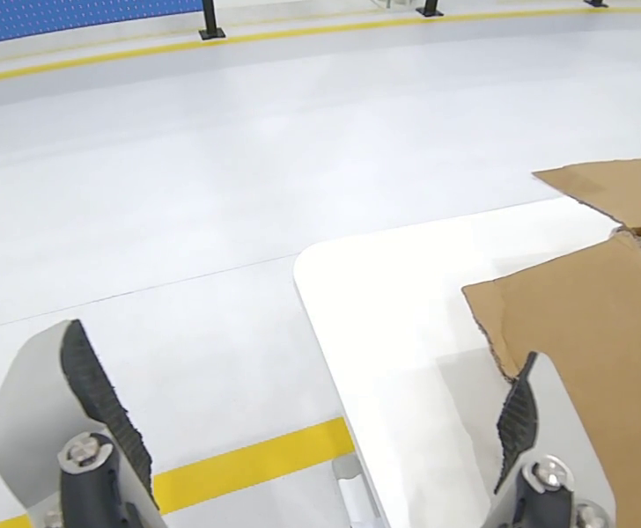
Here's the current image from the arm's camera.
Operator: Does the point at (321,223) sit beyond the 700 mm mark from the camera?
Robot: Yep
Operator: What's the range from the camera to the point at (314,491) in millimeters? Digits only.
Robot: 905
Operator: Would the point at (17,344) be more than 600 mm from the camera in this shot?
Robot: Yep
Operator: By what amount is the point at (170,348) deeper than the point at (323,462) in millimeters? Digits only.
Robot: 204
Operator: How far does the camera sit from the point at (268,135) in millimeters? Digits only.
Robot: 1923
